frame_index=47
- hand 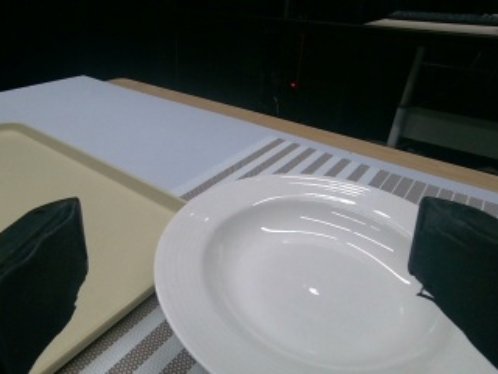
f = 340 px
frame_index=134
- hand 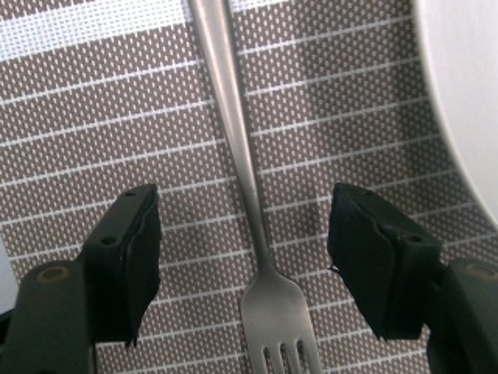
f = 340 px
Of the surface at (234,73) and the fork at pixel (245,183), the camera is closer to the surface at (234,73).
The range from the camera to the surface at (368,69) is 11.2 centimetres.
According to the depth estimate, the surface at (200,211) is 11.3 centimetres from the camera.
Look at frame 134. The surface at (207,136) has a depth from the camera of 10.9 centimetres.
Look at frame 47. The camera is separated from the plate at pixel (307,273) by 24.6 centimetres.
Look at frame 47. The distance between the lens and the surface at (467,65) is 156.6 centimetres.
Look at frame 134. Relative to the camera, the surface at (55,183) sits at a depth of 10.6 centimetres.
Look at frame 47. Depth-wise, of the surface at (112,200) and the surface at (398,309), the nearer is the surface at (398,309).
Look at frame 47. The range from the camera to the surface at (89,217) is 28.8 centimetres.
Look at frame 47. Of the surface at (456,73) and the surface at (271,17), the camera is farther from the surface at (456,73).
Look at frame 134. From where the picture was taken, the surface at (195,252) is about 11.6 centimetres away.
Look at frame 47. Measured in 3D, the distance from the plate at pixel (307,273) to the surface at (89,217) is 19.1 centimetres.
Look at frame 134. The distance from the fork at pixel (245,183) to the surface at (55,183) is 6.3 centimetres.
